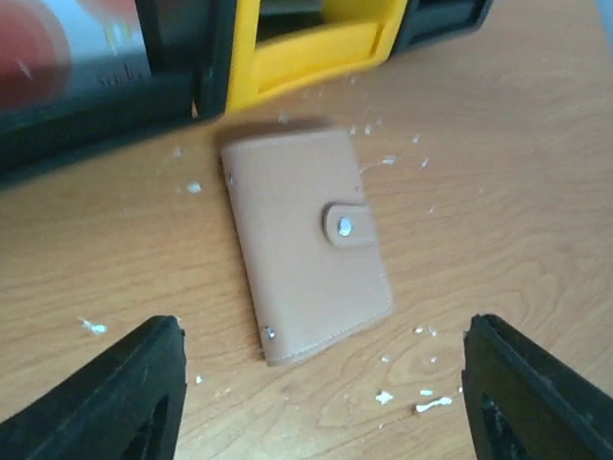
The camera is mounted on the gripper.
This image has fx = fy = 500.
- From end to end, how long is the brown leather cover @ x=317, y=277? Roughly is fine.
- roughly 106 mm
- Say the depth of the brown leather cover @ x=317, y=277. Roughly is fine.
- roughly 239 mm
